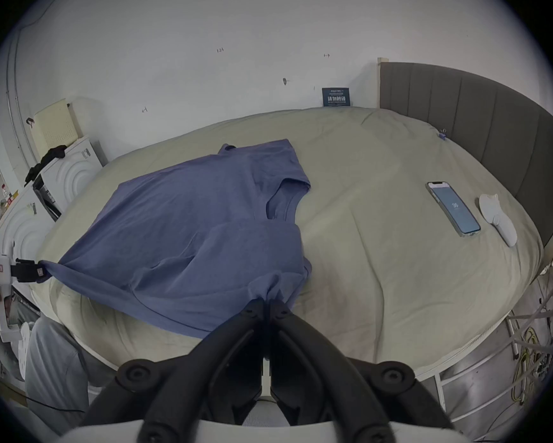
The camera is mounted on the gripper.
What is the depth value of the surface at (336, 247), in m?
0.231 meters
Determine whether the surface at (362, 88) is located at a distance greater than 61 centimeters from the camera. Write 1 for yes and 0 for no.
1
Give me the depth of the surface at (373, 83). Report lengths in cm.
82.6 centimeters
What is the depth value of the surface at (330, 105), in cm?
96.0 centimeters
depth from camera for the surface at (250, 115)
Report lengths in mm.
963 millimeters
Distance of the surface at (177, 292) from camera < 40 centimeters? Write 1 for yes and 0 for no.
1
